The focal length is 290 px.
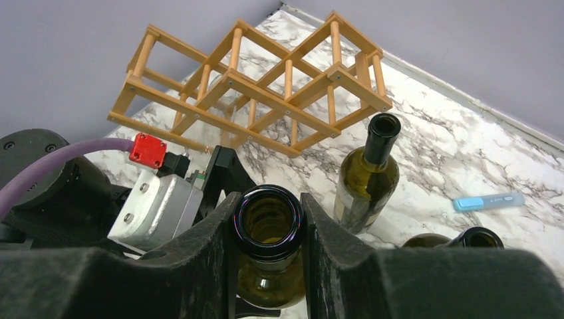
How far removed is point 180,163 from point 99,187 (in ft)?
0.301

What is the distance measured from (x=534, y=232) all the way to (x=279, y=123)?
0.511 m

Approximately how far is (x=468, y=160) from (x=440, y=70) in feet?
0.732

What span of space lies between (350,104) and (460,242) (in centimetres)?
47.1

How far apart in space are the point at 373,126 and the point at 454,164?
1.244ft

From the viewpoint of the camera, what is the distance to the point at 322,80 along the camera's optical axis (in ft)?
1.361

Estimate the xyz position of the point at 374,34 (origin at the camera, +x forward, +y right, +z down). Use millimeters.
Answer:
(716, 227, -315)

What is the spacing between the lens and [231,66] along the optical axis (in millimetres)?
417

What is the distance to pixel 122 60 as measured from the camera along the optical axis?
65.3cm

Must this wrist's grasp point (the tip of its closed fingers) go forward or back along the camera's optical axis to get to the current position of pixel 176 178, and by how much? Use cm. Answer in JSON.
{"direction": "forward", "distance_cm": 2.5}

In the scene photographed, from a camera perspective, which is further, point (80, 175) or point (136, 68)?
point (136, 68)

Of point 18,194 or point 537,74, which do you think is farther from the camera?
point 537,74

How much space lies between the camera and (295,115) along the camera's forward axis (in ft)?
1.560

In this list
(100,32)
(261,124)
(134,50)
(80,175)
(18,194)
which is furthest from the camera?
(134,50)

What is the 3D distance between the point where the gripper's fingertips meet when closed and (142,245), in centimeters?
8.6

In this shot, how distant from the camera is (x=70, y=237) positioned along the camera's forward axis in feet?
0.759

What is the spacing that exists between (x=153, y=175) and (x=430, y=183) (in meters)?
0.517

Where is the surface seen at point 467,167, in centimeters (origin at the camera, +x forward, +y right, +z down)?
(55.5, 35.6, 1.3)

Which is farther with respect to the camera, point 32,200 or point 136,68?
point 136,68

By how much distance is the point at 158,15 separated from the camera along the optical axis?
653 mm

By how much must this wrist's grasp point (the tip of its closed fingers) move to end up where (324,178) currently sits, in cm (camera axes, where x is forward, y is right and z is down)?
(42.5, 8.7, 1.5)

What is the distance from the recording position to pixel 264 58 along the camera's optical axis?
75.3cm

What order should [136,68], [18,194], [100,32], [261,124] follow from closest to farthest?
[18,194], [136,68], [261,124], [100,32]

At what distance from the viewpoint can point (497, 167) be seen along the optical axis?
54.9 cm

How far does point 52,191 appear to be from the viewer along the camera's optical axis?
190 millimetres

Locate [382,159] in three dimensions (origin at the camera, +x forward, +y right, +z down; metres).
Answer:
(0.310, 0.106, -0.002)

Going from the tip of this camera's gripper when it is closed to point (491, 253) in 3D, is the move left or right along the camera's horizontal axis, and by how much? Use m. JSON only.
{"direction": "right", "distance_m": 0.029}
